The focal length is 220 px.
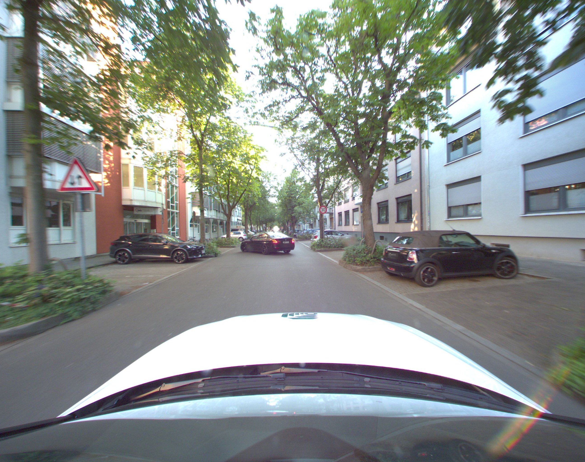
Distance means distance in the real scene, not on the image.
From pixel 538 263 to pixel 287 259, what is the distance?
9185 millimetres

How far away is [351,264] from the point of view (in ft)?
27.2

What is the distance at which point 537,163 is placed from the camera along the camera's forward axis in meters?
7.94

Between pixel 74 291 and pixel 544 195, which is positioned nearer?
pixel 74 291

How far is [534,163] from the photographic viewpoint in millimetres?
8028

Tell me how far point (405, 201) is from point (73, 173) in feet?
56.2

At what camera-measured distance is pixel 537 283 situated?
516cm

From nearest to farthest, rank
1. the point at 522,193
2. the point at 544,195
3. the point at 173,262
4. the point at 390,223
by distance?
the point at 544,195 < the point at 522,193 < the point at 173,262 < the point at 390,223

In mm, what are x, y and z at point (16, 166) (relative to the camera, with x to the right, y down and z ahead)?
(-11132, -2479, 8706)

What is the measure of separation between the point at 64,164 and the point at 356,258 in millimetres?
8531

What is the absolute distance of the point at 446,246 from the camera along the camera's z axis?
585cm

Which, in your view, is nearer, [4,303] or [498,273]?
[4,303]

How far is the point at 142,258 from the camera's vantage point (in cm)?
1082

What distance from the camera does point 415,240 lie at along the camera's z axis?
5958 millimetres

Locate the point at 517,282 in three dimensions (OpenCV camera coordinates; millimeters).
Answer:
(5396, 1285, 5349)

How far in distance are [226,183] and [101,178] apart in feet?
27.5

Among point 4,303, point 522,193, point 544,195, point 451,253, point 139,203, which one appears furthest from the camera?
point 139,203

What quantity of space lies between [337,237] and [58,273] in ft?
54.2

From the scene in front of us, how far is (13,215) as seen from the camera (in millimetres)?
8749

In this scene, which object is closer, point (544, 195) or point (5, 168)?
point (544, 195)

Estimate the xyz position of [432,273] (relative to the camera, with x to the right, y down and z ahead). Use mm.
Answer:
(3581, 1140, 5781)

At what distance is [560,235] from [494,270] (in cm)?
372

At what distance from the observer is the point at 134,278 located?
24.9 ft
